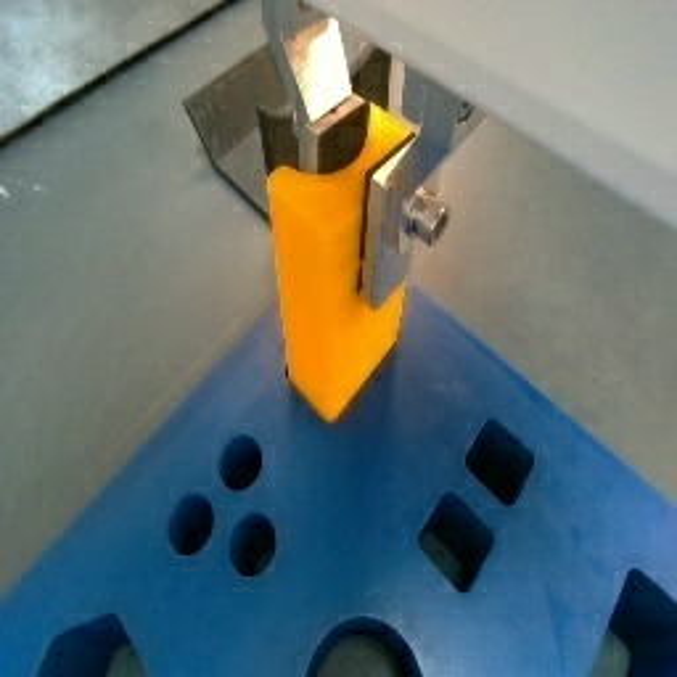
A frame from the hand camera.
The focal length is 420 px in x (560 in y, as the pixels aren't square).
Measured in 3D, the distance from the point at column 170, row 144 to the point at column 659, row 308 is 0.37 metres.
The picture puts the point at column 170, row 144 at a depth of 0.34 metres.
From the point at column 228, row 564 to the point at column 363, row 487 it is 0.06 metres.
The point at column 659, row 308 is at a depth of 0.26 metres.
